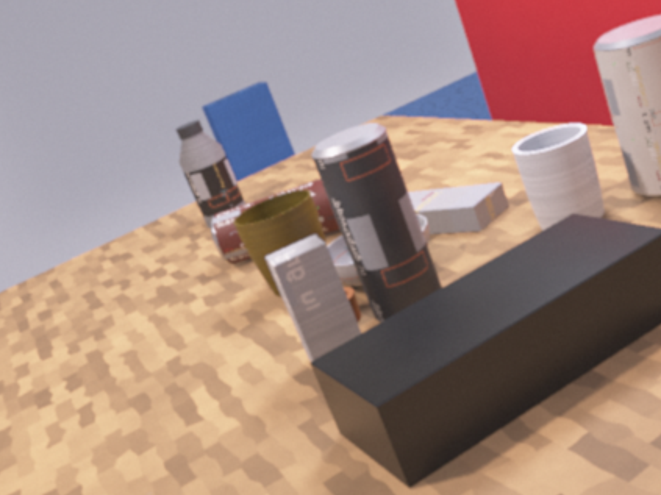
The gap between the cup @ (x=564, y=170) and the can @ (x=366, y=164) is 10 centimetres.
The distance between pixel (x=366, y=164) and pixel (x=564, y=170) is 16 centimetres.
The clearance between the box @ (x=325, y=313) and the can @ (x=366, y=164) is 2 centimetres.
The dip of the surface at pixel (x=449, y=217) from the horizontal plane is 89 degrees.
